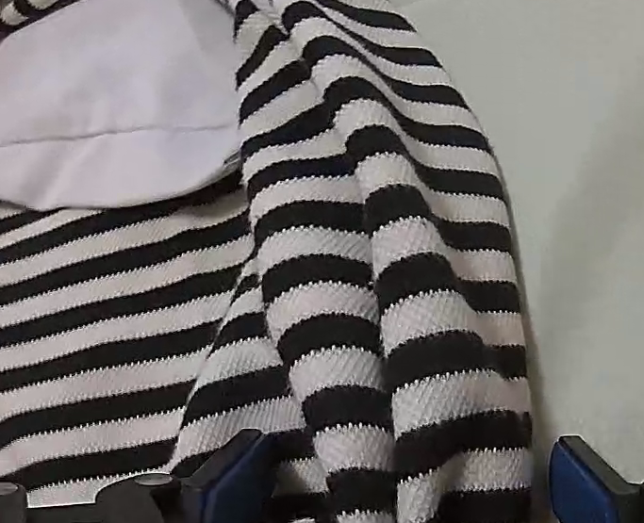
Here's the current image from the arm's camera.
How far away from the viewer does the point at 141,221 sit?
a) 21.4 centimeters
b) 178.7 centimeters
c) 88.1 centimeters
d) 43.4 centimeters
a)

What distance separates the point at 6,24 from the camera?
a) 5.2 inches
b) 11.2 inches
b)

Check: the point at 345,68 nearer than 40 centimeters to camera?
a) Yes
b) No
a)

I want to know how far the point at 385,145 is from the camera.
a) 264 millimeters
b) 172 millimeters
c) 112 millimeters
b)

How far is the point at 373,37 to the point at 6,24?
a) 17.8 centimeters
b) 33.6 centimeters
a)

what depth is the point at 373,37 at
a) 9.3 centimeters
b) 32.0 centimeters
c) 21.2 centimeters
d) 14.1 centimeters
c)

